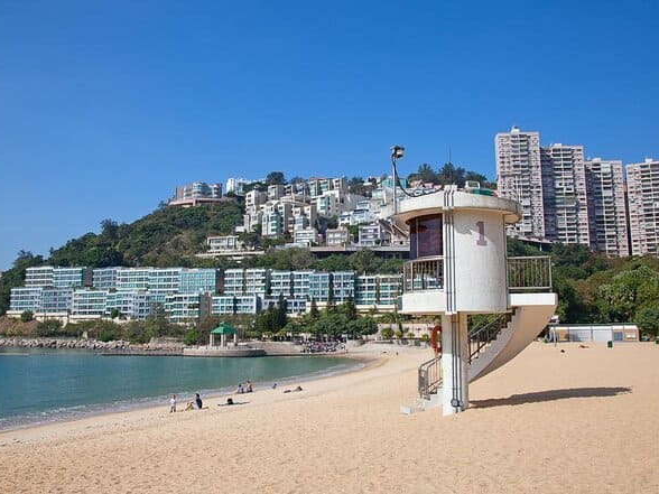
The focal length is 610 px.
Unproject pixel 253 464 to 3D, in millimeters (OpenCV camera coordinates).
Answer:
(-1324, 3805, 10722)

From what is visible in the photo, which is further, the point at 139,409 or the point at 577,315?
the point at 577,315

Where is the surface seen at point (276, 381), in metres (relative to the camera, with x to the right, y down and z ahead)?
(-3.63, 9.17, 41.84)

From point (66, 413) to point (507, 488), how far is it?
79.3 ft

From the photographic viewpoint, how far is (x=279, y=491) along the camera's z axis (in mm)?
8787

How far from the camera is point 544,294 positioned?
14253mm

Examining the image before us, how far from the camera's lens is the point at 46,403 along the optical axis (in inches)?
1252

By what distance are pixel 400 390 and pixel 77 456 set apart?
14535 millimetres

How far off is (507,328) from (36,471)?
1069 cm

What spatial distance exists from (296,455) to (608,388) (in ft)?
36.6

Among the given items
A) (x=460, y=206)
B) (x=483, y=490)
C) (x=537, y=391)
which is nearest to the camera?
(x=483, y=490)

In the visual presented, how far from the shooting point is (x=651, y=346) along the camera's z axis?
46295 millimetres

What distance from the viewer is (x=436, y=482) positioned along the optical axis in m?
8.75

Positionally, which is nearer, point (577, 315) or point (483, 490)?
point (483, 490)

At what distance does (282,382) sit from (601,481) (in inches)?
1295

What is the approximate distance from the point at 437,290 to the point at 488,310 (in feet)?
3.89

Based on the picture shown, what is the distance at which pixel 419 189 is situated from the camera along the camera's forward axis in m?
16.5

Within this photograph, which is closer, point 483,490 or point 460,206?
point 483,490

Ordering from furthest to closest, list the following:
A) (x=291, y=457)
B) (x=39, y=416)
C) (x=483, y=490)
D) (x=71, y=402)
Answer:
(x=71, y=402), (x=39, y=416), (x=291, y=457), (x=483, y=490)

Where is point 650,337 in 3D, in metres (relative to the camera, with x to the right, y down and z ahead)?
(29.96, 8.48, 58.37)

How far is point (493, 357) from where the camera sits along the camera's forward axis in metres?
15.1

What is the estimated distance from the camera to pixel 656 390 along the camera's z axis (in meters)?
17.0

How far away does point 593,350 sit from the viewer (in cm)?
4432
